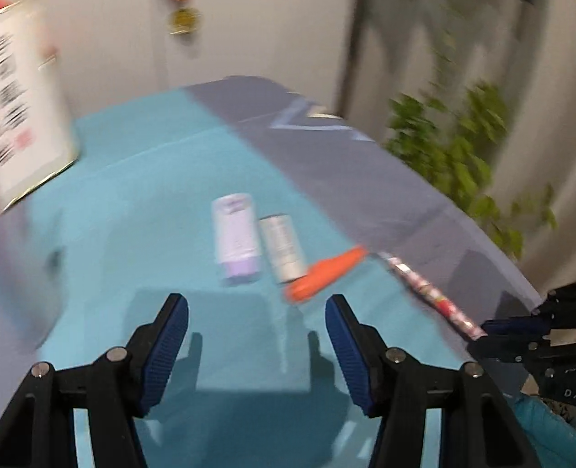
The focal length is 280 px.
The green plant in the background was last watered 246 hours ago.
Q1. quick q: the orange cutter at <324, 275> farther from cam than pixel <440, 83>? Yes or no?
A1. No.

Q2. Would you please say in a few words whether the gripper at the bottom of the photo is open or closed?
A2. It is open

Q3. Tell me the distance from the viewpoint to the white case at <283, 248>. No need to be exact.
A3. 20 centimetres.

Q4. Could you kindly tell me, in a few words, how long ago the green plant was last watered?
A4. 246 hours ago

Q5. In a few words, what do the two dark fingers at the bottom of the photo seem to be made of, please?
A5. Plastic or rubber

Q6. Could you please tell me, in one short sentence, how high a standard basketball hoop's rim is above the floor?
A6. A standard basketball rim is 10 feet (about 3.05 metres) above the floor.

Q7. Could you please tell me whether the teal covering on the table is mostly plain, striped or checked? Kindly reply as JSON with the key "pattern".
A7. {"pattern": "plain"}

